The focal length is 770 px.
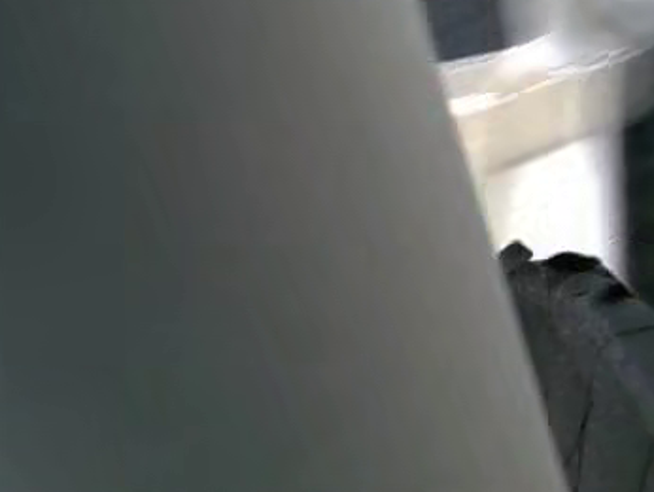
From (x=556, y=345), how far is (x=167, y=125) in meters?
0.051

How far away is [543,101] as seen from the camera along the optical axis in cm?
37.2

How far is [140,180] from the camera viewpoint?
4.4cm

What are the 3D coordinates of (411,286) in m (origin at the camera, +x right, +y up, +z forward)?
(0.006, -0.003, 0.057)

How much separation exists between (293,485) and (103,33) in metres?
0.035

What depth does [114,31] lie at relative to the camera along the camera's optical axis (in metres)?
0.040

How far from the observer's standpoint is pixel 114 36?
41mm

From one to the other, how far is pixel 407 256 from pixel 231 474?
2.0cm

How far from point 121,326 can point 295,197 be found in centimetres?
1.4

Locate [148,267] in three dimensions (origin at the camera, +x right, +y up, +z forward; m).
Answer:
(-0.011, -0.001, 0.046)

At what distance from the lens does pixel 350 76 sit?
0.050 meters

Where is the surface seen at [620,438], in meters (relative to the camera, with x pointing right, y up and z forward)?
(0.025, -0.017, 0.071)

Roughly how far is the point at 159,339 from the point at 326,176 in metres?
0.015

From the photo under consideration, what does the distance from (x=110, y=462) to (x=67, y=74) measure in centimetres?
2.7

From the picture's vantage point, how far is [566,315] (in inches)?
3.15

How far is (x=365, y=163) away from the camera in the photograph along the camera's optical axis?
52 mm

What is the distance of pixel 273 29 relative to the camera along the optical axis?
0.149 feet

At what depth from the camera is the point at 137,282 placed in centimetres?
4.6
